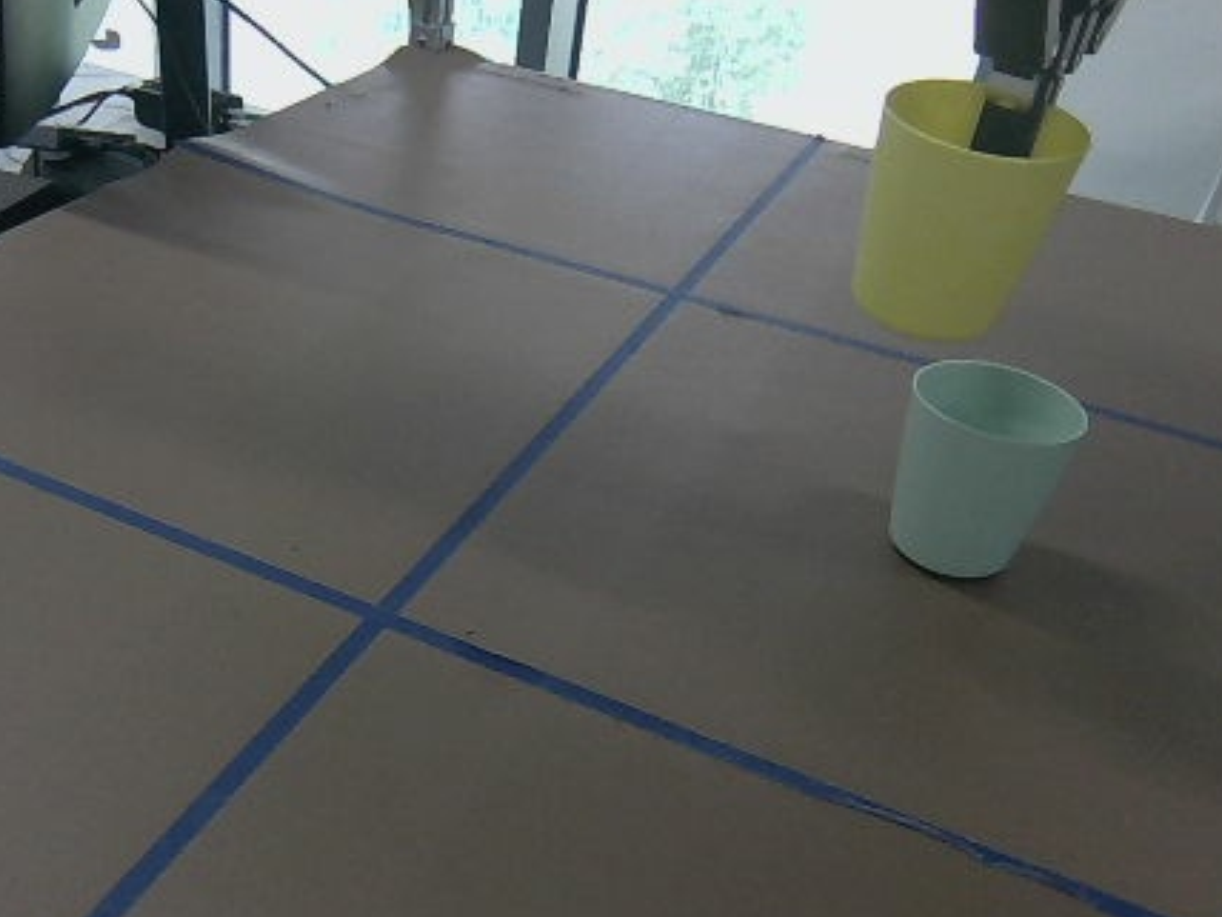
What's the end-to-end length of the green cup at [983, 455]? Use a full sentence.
In the real world, the longest dimension of the green cup at [983, 455] is about 10.2 centimeters.

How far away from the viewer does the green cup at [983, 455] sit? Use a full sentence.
Along the camera's viewing axis, the green cup at [983, 455] is 58.1 centimeters out.

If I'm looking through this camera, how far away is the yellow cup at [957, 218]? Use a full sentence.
From the viewpoint of this photo, the yellow cup at [957, 218] is 52.4 centimeters away.

